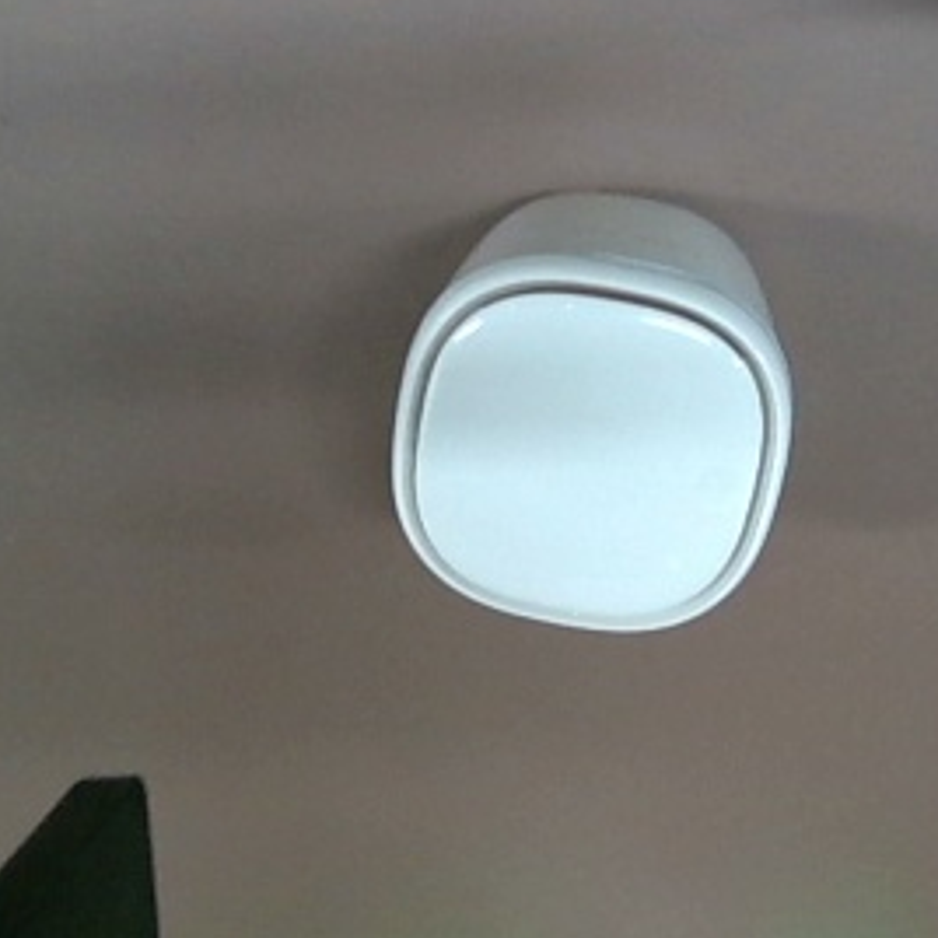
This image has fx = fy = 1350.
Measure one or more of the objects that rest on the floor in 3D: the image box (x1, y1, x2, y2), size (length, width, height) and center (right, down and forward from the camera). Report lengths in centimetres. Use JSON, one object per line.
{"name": "white plastic container", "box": [392, 196, 791, 630], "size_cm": [13.0, 12.9, 13.5], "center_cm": [5.2, -3.5, 51.7]}

